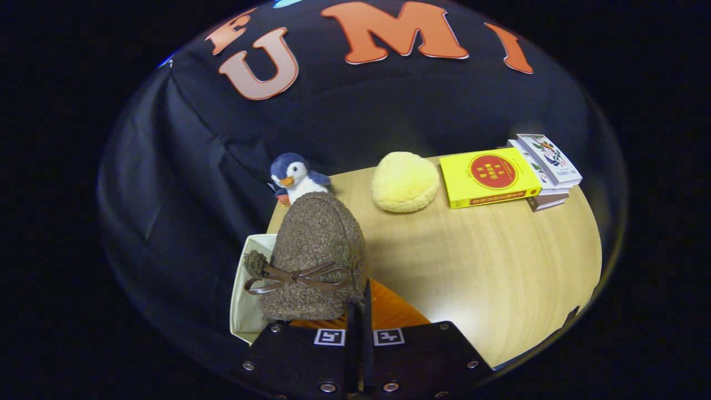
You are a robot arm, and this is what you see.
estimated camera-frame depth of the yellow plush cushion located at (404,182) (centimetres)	37.8
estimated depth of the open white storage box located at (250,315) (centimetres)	25.0
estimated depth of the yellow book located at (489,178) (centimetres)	37.8
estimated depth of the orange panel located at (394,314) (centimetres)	8.9
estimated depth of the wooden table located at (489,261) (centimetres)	31.0
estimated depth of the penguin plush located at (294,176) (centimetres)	42.9
